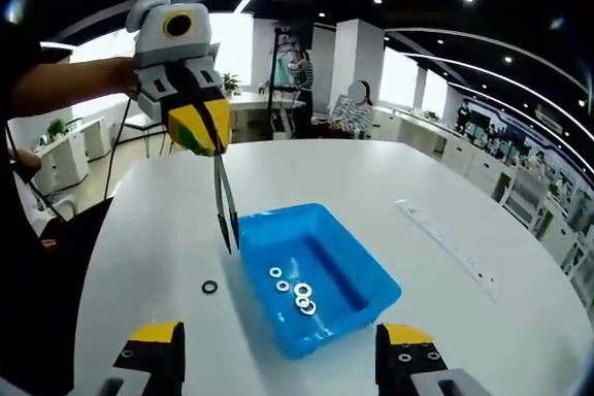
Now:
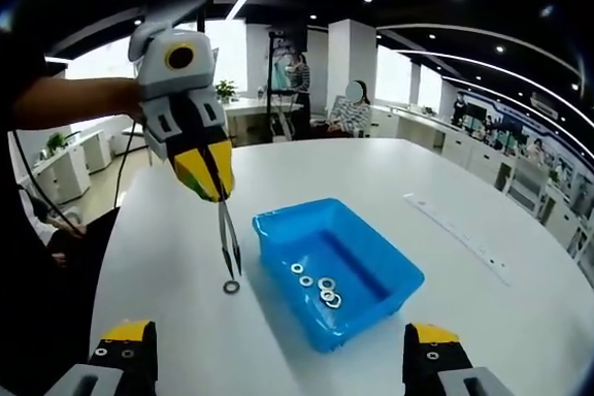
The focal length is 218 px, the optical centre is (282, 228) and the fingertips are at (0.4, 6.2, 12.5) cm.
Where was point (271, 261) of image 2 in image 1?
[250, 264]
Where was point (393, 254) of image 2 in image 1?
[372, 264]
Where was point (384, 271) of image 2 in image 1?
[362, 281]
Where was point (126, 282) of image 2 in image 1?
[113, 279]
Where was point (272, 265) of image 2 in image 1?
[250, 268]
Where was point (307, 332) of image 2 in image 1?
[279, 338]
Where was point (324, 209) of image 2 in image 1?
[308, 214]
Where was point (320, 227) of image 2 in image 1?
[303, 231]
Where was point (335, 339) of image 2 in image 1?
[305, 347]
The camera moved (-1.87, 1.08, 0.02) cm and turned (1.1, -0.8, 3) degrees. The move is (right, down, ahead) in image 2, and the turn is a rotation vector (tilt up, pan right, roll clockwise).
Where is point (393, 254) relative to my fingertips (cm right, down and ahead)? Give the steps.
Match in image 1: (372, 264)
Lens distortion: too large to triangulate
Depth ≈ 21.1 cm
Right of the camera ≈ 11.8 cm
Down from the camera ≈ 2.8 cm
Offset = (right, down, depth) - fingertips = (11.8, 2.8, 21.1) - (0.4, 6.2, 12.5) = (11.4, -3.4, 8.6) cm
If I closed now, would that point be between the fingertips? no
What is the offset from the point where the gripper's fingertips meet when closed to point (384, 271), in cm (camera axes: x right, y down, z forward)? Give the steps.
Match in image 1: (362, 281)
Lens distortion: too large to triangulate
Depth ≈ 22.5 cm
Right of the camera ≈ 11.5 cm
Down from the camera ≈ 4.9 cm
Offset = (right, down, depth) - fingertips = (11.5, 4.9, 22.5) - (0.4, 6.2, 12.5) = (11.1, -1.3, 10.0) cm
If I closed now, would that point be between the fingertips? no
